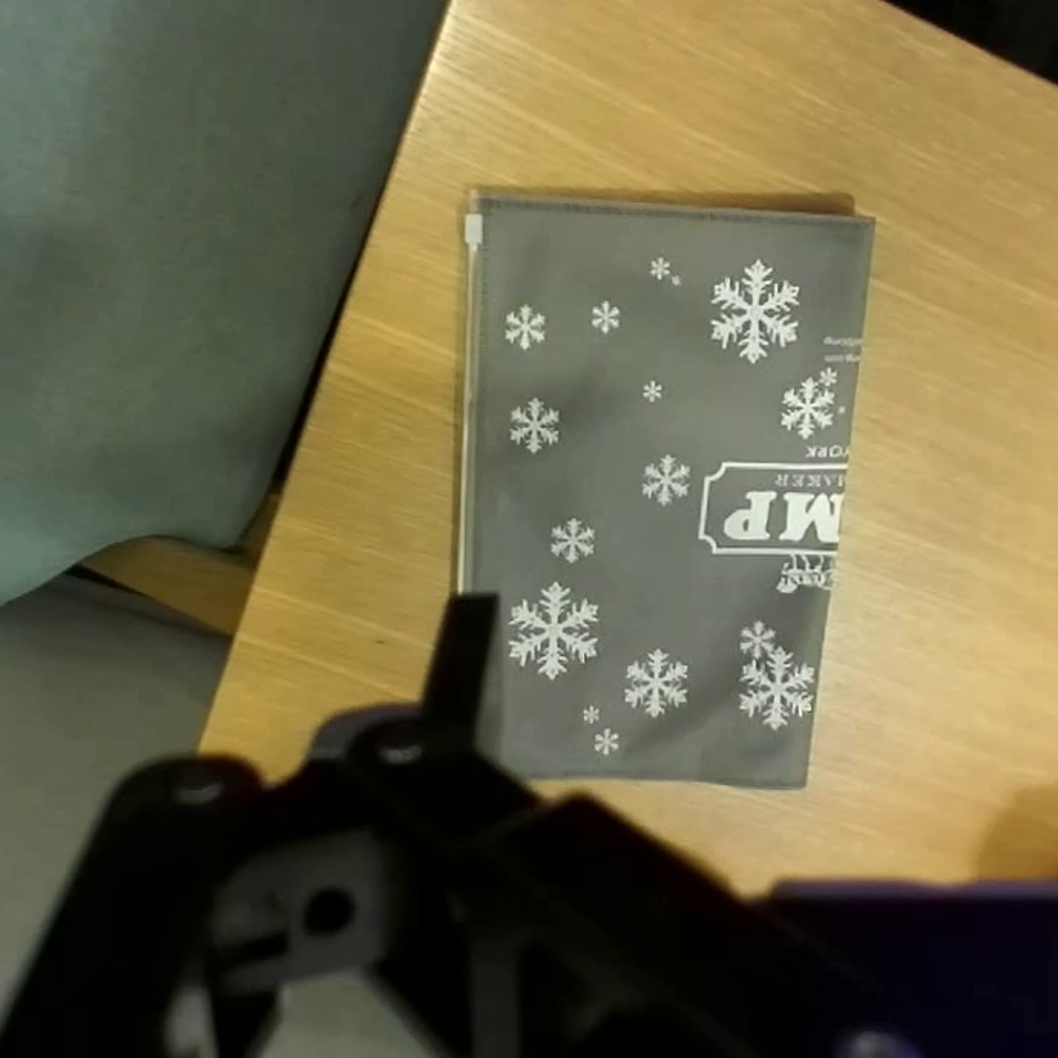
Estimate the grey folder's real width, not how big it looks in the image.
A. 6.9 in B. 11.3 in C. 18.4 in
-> A. 6.9 in
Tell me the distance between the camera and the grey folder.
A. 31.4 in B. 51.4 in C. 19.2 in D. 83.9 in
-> C. 19.2 in
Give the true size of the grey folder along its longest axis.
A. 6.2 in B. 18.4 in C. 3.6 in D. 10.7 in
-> D. 10.7 in
